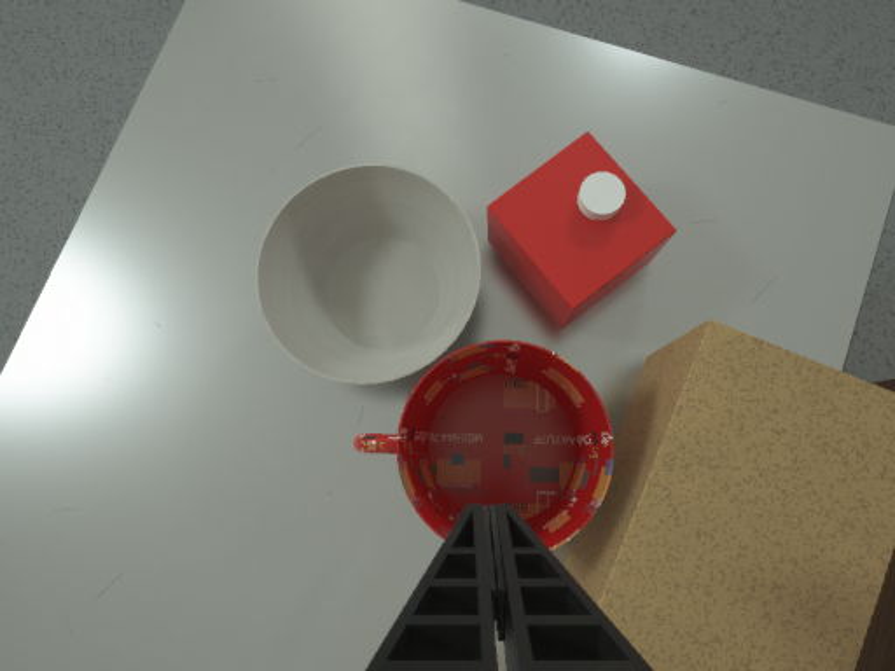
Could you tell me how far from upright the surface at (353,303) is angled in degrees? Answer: About 90°
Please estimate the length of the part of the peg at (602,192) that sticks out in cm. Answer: About 1 centimetre
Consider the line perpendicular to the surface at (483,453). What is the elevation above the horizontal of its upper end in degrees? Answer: About 90°
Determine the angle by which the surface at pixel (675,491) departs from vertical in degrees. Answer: About 90°
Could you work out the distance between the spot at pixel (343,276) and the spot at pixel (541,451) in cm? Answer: About 17 centimetres
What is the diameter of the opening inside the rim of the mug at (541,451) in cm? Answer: About 10 centimetres
